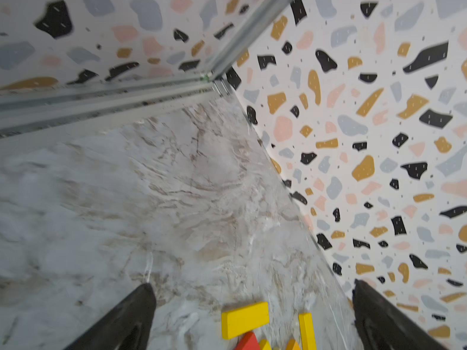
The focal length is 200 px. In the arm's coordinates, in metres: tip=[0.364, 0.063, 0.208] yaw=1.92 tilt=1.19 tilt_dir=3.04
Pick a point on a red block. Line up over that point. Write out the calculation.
Red block: pixel (249, 337)
Where the gripper would land: (117, 298)
Error right in the image ≈ 0.187 m
Error up in the image ≈ -0.047 m
Image right, in the arm's axes = (cos(yaw), sin(yaw)) = (cos(1.92), sin(1.92)) = (-0.342, 0.940)
Image up, in the arm's axes = (-sin(yaw), cos(yaw)) = (-0.940, -0.342)
Move = error right · image right + error up · image up = 0.187 · (-0.342, 0.940) + (-0.047) · (-0.940, -0.342) = (-0.020, 0.192) m
New position = tip + move = (0.364, 0.063) + (-0.020, 0.192) = (0.344, 0.255) m
Length of the move = √((-0.020)² + 0.192²) = 0.193 m
Already lined up (within 0.02 m)? 0.193 ≥ 0.02, so no
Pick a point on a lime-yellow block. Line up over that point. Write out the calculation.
Lime-yellow block: pixel (247, 318)
Where the gripper would land: (117, 298)
Error right in the image ≈ 0.180 m
Error up in the image ≈ -0.024 m
Image right, in the arm's axes = (cos(yaw), sin(yaw)) = (cos(1.92), sin(1.92)) = (-0.342, 0.940)
Image up, in the arm's axes = (-sin(yaw), cos(yaw)) = (-0.940, -0.342)
Move = error right · image right + error up · image up = 0.180 · (-0.342, 0.940) + (-0.024) · (-0.940, -0.342) = (-0.039, 0.177) m
New position = tip + move = (0.364, 0.063) + (-0.039, 0.177) = (0.325, 0.240) m
Length of the move = √((-0.039)² + 0.177²) = 0.181 m
Already lined up (within 0.02 m)? 0.181 ≥ 0.02, so no
